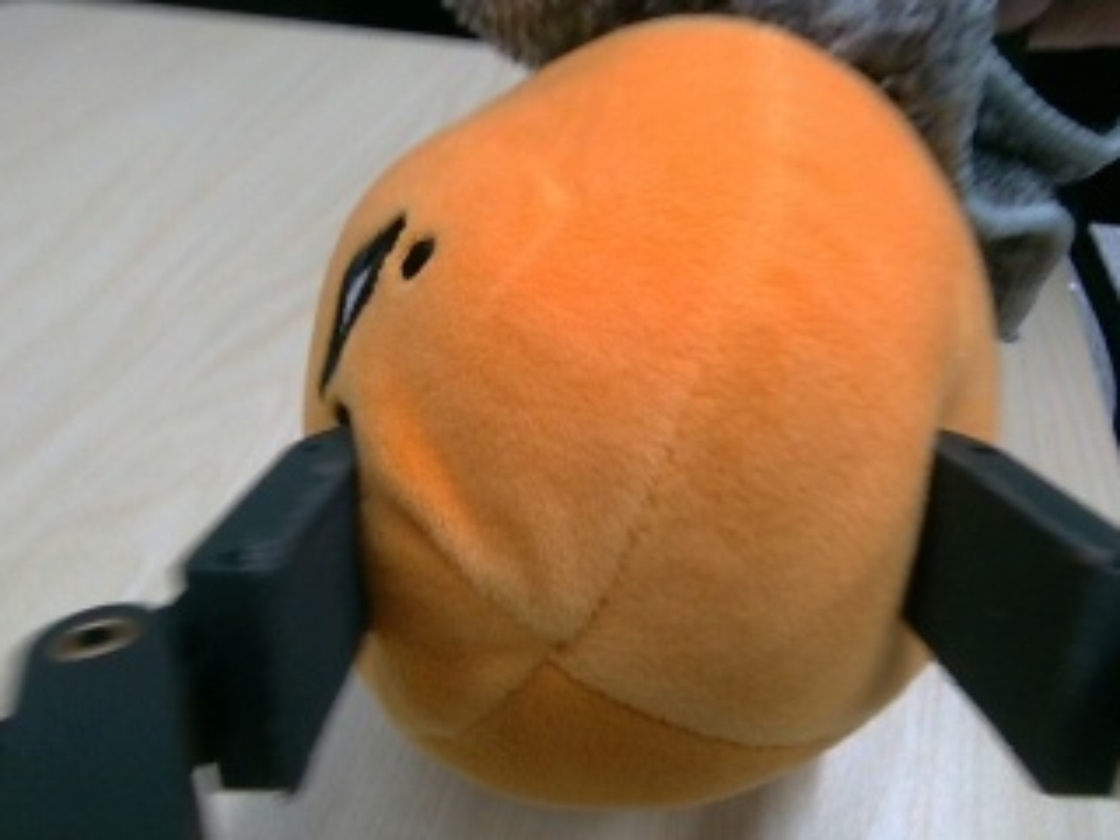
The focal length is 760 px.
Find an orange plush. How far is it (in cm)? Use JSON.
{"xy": [652, 358], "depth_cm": 7.1}
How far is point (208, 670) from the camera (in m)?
0.065
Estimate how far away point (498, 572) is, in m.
0.075
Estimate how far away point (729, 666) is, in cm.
7.6
